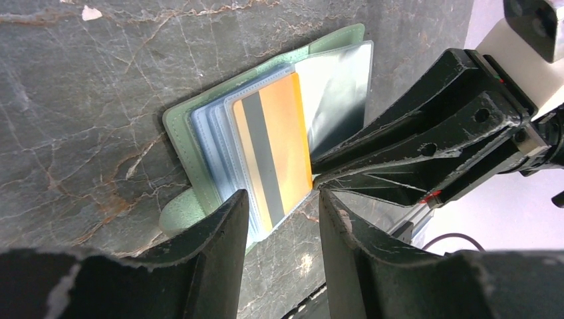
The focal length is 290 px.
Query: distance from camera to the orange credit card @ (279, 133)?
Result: 0.168 m.
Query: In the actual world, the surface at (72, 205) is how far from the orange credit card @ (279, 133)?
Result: 0.103 m.
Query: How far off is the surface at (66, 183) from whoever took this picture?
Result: 0.104 m.
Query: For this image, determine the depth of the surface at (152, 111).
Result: 0.123 m.
